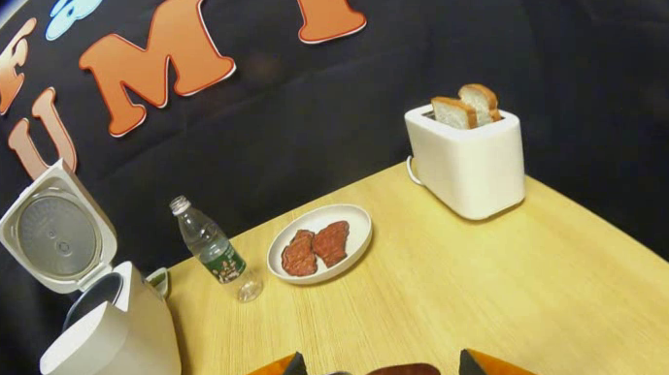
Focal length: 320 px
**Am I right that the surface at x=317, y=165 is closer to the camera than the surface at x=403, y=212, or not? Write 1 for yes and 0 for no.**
0

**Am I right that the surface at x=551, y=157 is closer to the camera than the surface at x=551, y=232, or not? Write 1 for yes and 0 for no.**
0

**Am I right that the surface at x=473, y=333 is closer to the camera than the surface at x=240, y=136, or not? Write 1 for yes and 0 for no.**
1

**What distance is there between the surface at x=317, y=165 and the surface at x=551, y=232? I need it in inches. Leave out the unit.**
21.3

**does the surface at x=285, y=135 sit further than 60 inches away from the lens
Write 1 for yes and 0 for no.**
0

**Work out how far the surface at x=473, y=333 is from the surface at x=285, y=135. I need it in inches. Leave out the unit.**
23.5

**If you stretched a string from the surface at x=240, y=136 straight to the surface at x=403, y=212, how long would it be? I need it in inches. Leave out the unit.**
16.4

